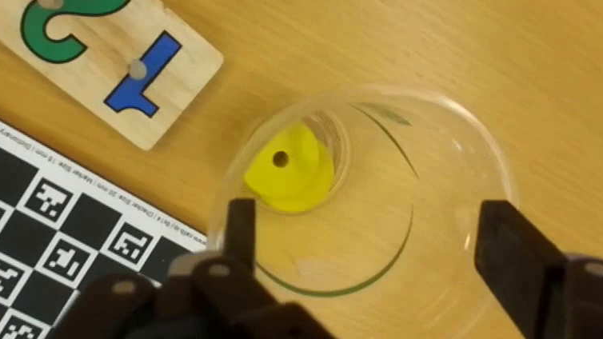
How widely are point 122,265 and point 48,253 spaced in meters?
0.032

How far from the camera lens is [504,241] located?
157mm

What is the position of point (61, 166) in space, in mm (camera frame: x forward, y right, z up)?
(244, -102, 1)

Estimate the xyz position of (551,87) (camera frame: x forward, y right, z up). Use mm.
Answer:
(302, 125, 41)

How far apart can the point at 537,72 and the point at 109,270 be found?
0.741ft

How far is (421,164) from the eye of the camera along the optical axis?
0.966 ft

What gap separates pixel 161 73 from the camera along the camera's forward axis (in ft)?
0.786

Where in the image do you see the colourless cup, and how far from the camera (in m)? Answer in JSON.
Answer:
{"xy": [495, 150], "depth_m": 0.303}

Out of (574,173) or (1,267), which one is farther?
(574,173)

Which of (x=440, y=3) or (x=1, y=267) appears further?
(x=440, y=3)

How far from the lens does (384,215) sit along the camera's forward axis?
0.296 metres

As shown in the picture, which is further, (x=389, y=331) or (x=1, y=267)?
(x=389, y=331)

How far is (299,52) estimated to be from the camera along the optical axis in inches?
10.40

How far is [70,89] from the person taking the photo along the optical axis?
0.762ft

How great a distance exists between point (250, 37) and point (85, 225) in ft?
0.361

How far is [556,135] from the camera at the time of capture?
12.20 inches

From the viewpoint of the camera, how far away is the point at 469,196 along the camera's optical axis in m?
0.306

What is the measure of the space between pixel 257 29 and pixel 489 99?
4.79 inches
